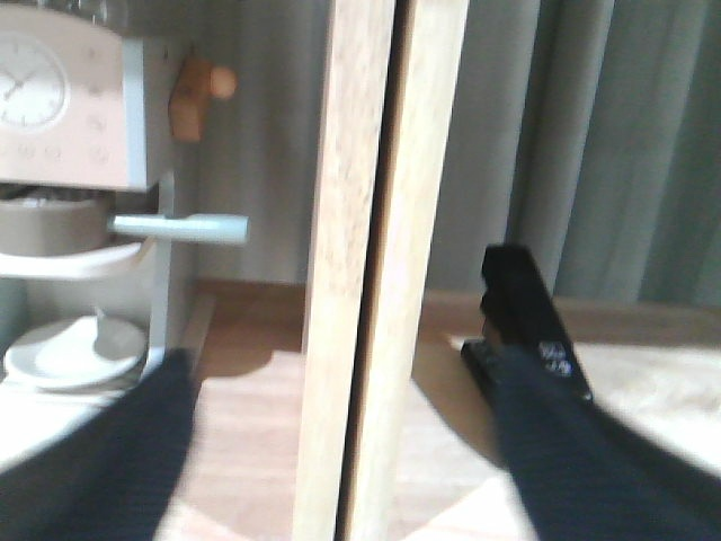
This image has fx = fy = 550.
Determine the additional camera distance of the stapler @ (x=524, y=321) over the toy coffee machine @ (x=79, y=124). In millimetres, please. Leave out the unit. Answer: 85
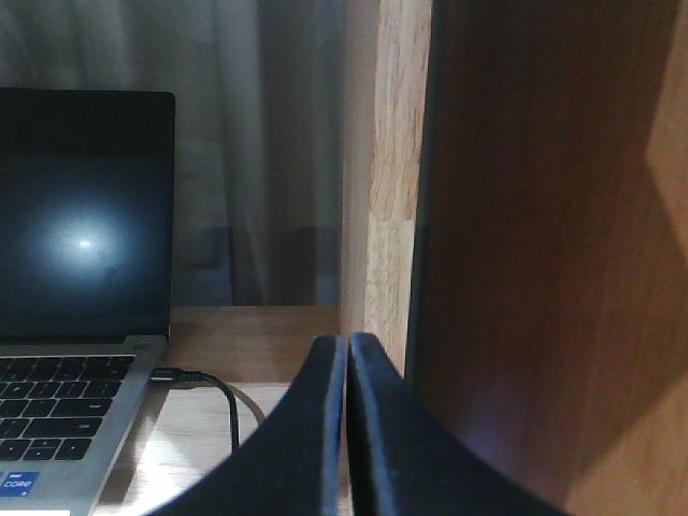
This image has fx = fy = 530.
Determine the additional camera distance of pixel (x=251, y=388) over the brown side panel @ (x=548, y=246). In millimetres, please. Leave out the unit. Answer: 68
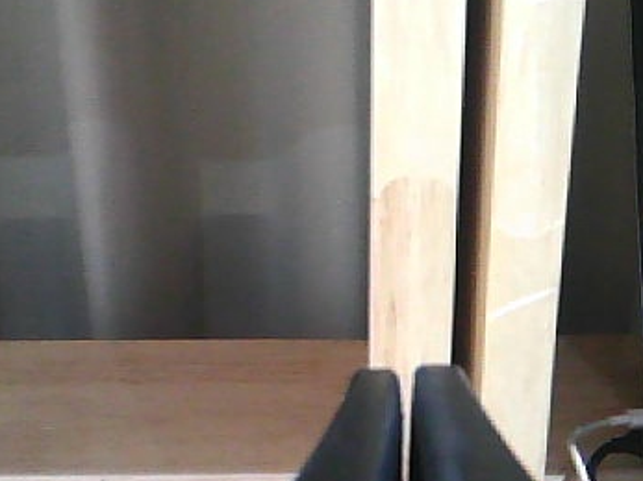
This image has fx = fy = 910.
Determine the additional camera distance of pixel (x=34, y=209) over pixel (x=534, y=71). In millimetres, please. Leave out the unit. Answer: 413
